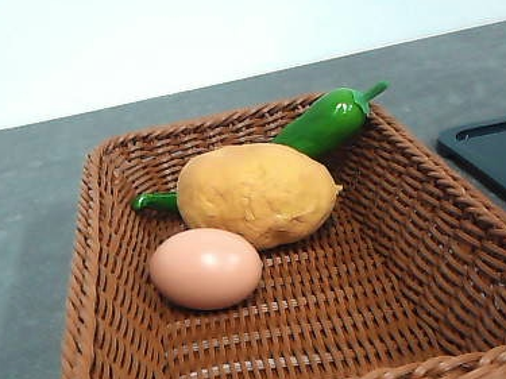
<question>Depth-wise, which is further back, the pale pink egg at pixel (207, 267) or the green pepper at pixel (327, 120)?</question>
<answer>green pepper</answer>
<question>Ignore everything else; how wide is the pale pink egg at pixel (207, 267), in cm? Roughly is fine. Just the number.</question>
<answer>6</answer>
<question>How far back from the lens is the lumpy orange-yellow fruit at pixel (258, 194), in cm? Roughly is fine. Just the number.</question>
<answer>34</answer>
